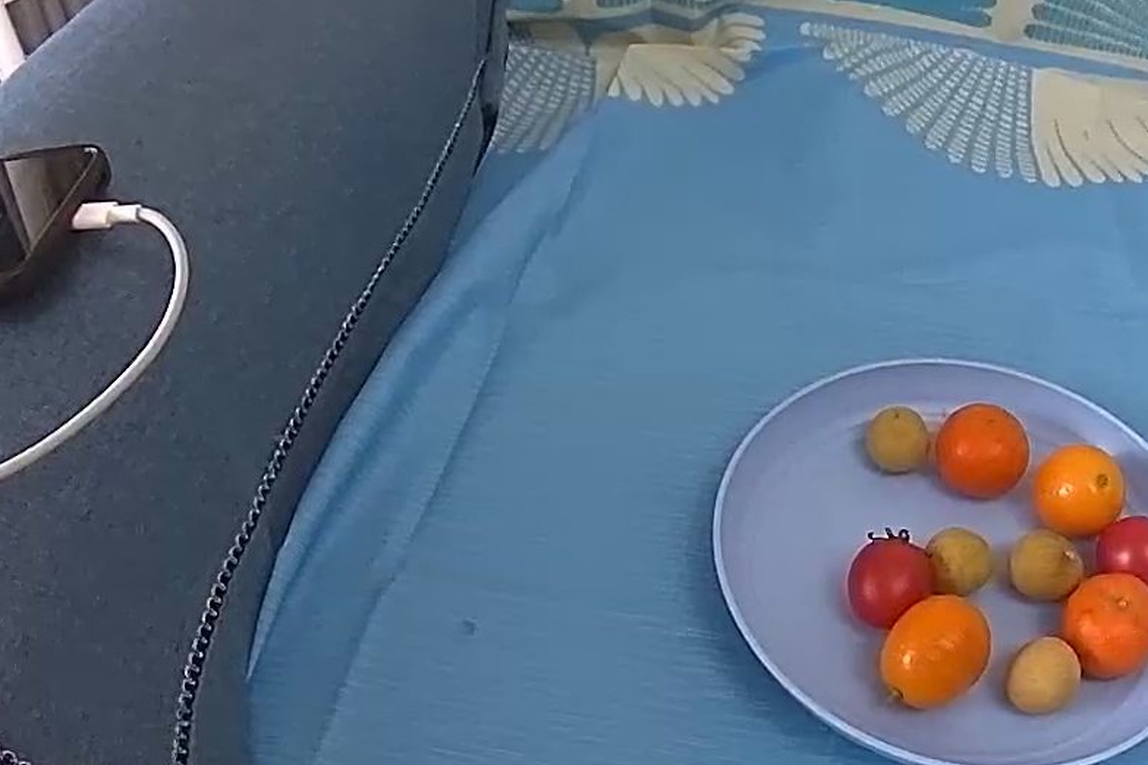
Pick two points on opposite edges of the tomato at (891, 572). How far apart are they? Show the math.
Actual span ≈ 3.3 cm
Edge pixels: (852, 612), (918, 546)
Apparent span = √((918 − 852)² + (612 − 546)²) = 93 px
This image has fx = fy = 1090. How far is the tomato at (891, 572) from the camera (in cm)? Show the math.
Depth = focal length × actual span ÷ apparent span = 1090 × 3.3 ÷ 93 = 38.7 cm
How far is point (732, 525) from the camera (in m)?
0.402
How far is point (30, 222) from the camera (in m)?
0.302
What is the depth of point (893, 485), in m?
0.429
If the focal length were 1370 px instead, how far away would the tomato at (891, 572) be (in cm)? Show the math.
Depth = focal length × actual span ÷ apparent span = 1370 × 3.3 ÷ 93 = 48.6 cm
